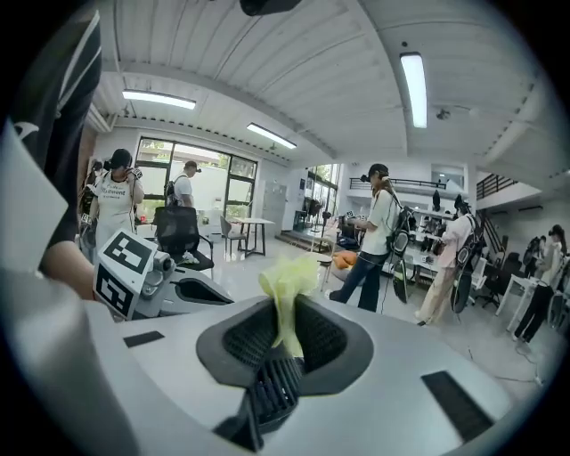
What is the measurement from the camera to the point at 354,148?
2.898 metres

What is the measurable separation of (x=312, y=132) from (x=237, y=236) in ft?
9.092

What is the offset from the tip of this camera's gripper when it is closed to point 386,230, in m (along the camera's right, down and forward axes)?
(0.850, -0.051, 0.895)

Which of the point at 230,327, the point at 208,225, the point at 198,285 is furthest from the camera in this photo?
the point at 208,225

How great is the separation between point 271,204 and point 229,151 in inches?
80.64

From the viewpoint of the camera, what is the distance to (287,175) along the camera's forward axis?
4.794 meters

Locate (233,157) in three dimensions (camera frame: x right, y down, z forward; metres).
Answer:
(-1.681, -2.246, 3.681)

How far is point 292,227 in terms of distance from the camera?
16.390 ft

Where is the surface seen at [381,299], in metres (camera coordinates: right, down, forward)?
(1.371, 1.026, 1.615)

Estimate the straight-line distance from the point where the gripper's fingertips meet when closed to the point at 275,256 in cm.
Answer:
287.6

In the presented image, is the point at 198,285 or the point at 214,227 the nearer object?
the point at 198,285

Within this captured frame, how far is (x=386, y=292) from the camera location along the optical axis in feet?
5.836

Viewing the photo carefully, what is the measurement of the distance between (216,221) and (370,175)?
3.485 m

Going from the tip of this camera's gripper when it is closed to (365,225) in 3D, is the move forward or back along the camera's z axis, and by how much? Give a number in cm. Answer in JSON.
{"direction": "forward", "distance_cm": 98.6}

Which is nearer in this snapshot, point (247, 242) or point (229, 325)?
point (229, 325)

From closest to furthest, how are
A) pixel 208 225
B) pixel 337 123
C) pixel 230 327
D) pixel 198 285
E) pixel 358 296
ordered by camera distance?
1. pixel 230 327
2. pixel 198 285
3. pixel 358 296
4. pixel 337 123
5. pixel 208 225

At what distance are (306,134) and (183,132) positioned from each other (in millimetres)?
2967

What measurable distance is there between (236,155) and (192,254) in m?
3.551

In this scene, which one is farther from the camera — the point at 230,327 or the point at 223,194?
the point at 223,194

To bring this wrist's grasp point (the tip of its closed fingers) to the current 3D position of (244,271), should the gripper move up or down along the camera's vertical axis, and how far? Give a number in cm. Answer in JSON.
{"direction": "down", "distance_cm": 62.9}

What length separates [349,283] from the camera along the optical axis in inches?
49.19

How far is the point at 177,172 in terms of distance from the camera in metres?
2.832

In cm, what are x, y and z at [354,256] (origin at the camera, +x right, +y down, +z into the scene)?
(123.5, 49.1, 236.3)

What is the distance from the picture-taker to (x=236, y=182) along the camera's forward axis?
3972mm

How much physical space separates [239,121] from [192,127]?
51.69 inches

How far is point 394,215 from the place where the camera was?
973 millimetres

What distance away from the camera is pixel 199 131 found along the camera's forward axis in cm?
255.9
